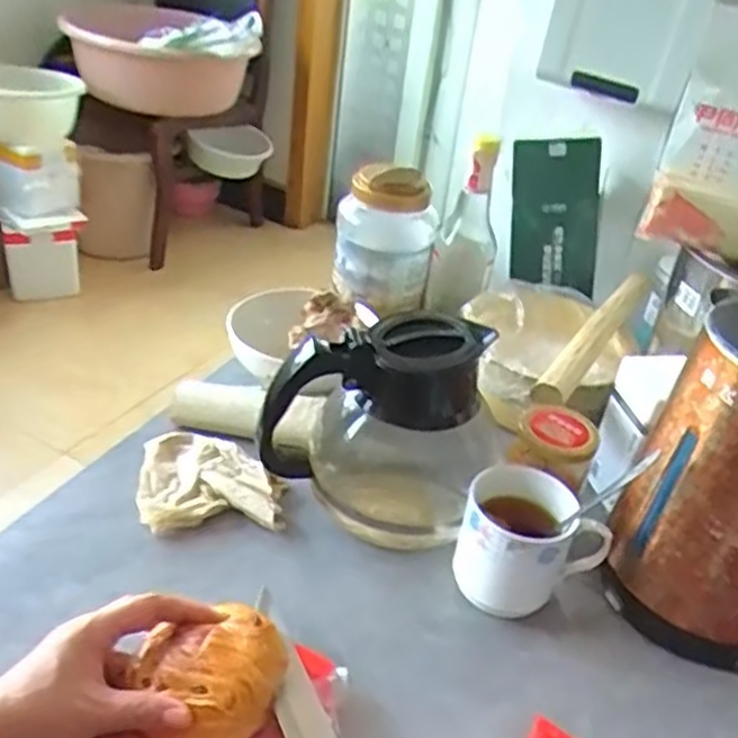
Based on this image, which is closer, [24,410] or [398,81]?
[24,410]

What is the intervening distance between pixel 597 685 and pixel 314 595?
0.692ft

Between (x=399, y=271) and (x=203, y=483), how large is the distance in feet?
1.06

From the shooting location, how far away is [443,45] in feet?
6.93

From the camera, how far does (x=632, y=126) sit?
0.86m

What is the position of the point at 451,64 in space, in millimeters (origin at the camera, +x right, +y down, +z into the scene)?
(226, -831, 2152)

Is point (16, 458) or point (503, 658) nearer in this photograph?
point (503, 658)

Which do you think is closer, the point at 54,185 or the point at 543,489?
the point at 543,489

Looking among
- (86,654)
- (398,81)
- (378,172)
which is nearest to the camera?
(86,654)

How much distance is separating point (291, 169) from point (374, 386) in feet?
7.09

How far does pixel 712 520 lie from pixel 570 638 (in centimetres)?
13.5

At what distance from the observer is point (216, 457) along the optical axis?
0.66m

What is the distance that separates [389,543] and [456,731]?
0.470ft

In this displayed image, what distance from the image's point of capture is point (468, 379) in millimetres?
572

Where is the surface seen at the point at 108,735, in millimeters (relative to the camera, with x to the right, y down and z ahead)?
(-147, 207, 445)

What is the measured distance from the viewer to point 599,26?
789 millimetres

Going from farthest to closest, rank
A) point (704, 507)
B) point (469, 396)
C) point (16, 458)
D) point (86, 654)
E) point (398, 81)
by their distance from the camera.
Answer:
point (398, 81), point (16, 458), point (469, 396), point (704, 507), point (86, 654)

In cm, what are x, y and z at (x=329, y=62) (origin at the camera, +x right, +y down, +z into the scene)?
(-11.8, -90.9, 233.9)

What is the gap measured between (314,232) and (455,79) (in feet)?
1.91

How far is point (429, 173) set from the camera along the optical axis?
2.46 meters

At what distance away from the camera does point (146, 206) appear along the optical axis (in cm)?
199.9

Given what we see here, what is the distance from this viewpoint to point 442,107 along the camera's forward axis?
2274mm

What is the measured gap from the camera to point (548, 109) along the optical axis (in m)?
0.89
